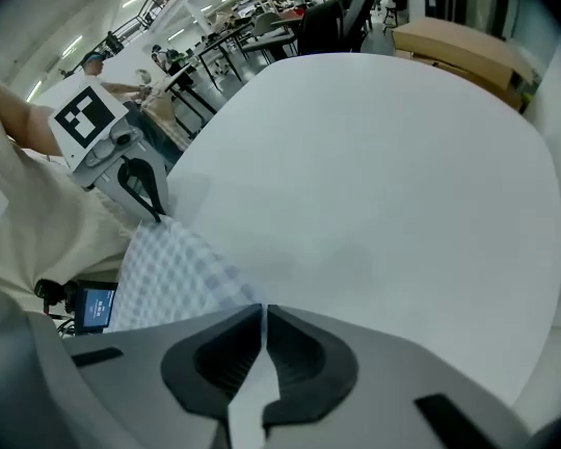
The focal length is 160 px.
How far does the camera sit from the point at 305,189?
14.4cm

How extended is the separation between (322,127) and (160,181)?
0.222m

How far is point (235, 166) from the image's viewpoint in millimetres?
188

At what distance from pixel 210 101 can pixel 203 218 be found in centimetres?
305.9

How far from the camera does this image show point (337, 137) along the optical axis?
0.151 metres

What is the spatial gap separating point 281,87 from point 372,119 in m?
0.174

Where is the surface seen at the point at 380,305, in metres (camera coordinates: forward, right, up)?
(0.095, 0.072, -0.056)

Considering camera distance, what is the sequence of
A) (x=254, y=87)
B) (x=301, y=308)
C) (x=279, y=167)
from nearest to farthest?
(x=301, y=308)
(x=279, y=167)
(x=254, y=87)

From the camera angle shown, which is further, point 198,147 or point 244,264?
point 198,147

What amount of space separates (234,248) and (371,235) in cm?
12.2

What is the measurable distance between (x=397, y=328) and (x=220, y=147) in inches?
11.43

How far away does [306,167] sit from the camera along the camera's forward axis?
15.1cm

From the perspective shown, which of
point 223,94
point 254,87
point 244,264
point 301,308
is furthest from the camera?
point 223,94

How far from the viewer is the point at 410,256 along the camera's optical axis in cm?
9.8

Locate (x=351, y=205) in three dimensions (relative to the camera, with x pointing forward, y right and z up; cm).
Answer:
(12.5, 5.9, 1.6)

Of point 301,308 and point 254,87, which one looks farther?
point 254,87

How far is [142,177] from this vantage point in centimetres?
17.5

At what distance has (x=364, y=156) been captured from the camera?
0.135 metres

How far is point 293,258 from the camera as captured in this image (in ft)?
0.416

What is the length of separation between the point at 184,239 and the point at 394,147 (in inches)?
9.42

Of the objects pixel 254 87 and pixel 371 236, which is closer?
pixel 371 236

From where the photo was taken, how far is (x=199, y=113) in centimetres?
176.3

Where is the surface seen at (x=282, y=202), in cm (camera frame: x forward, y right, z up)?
(14.8, 0.2, 2.1)
